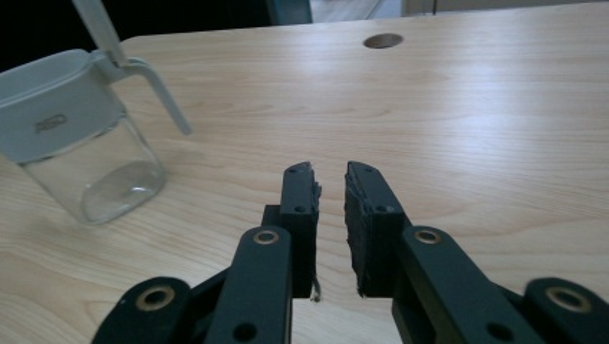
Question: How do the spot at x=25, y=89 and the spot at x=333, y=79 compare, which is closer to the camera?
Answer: the spot at x=25, y=89

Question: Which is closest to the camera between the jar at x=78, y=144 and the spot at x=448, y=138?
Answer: the jar at x=78, y=144

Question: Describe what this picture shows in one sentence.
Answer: A black two-fingered gripper reaches over a light wood-grain table, with a clear container with a pale grey top and handle standing at the left.

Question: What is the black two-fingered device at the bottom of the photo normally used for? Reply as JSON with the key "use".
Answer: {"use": "gripping and picking up objects"}

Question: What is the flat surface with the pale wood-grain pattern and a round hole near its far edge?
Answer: A table or desk top

